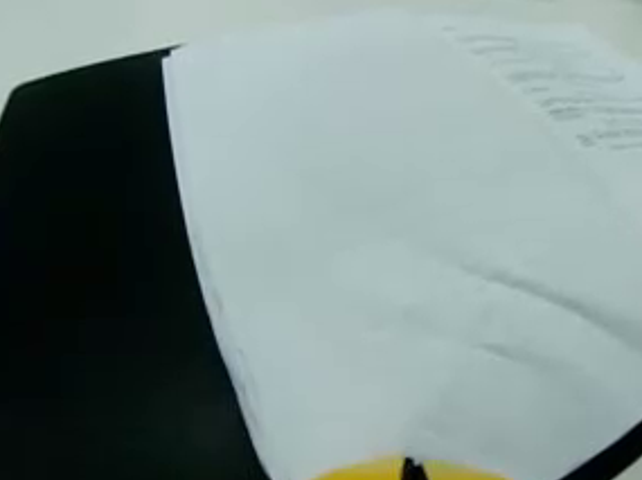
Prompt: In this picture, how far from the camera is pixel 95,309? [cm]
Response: I'd estimate 15.5 cm.

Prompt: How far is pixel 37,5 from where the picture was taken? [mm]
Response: Somewhere near 393 mm.

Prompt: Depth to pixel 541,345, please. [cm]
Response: Somewhere near 14.3 cm.

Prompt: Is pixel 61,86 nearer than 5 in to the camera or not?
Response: No.

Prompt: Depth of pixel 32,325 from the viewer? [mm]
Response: It's roughly 149 mm from the lens.

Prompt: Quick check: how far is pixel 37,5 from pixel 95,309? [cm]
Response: I get 42.4 cm.

